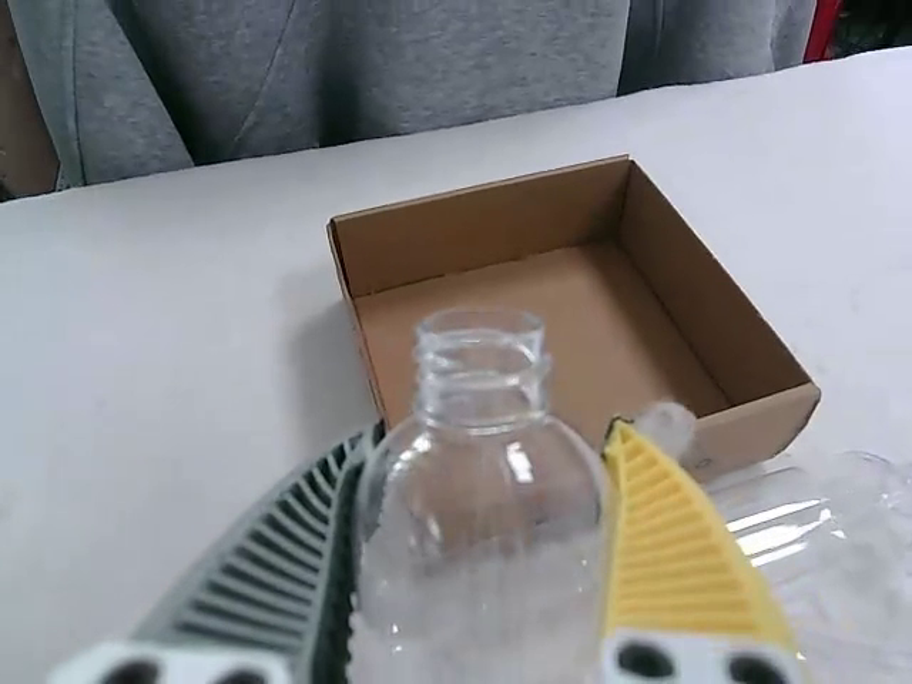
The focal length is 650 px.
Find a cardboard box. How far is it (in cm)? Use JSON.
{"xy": [713, 307], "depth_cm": 31.9}
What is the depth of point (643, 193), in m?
0.354
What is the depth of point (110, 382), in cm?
33.1
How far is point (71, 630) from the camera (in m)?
0.259
